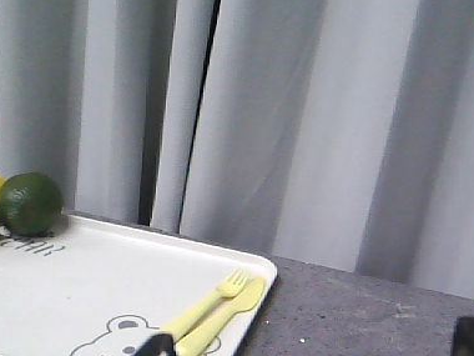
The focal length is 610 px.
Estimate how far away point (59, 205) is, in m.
0.682
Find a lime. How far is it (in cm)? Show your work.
Location: (30, 197)
Endpoints: (29, 173), (29, 235)
Apparent size = 235 - 173 = 62 px
True size: about 6.7 cm
Depth = focal length * true size / apparent size = 610 * 6.7 / 62 = 65.9 cm
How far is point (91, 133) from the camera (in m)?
0.740
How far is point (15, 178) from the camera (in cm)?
66.8
